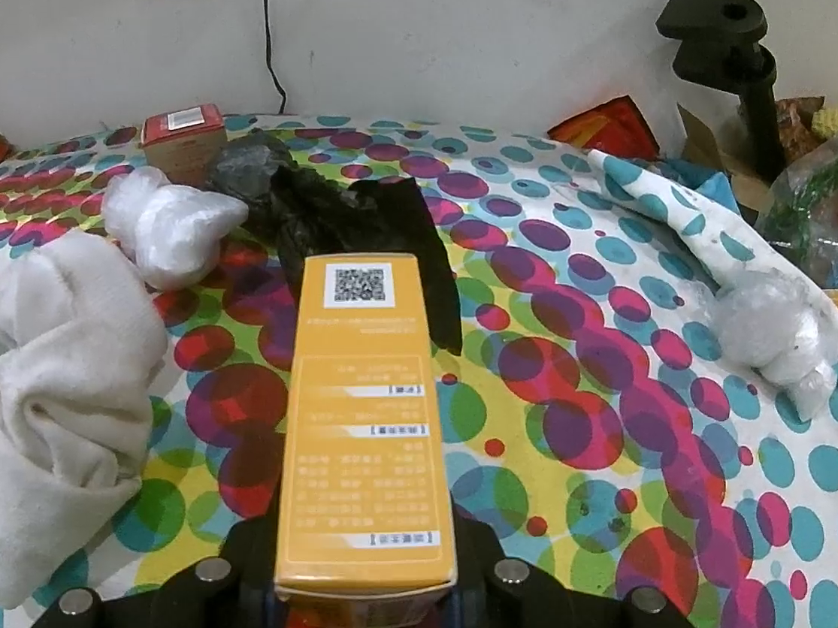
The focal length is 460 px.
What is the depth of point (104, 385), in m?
0.101
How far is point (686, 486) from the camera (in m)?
0.129
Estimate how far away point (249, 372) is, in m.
0.161
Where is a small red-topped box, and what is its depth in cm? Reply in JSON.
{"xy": [182, 143], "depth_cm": 20.7}
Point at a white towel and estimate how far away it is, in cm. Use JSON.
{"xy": [57, 421], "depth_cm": 9.1}
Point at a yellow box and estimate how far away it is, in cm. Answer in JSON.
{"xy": [366, 547], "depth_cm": 7.5}
